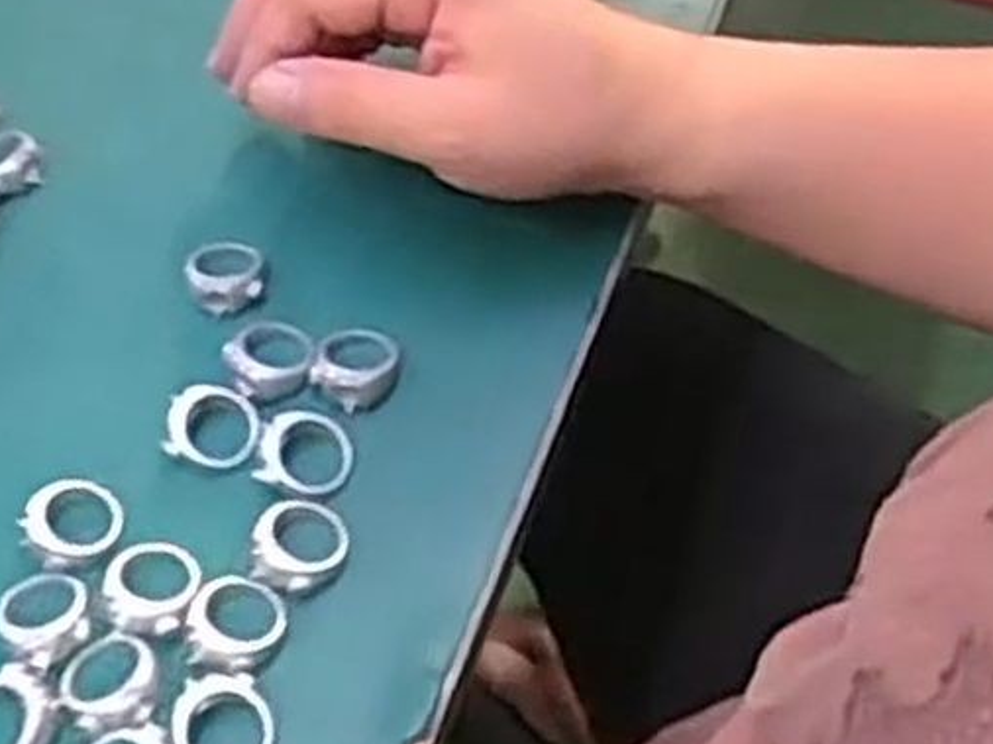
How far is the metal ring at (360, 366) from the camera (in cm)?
39.4
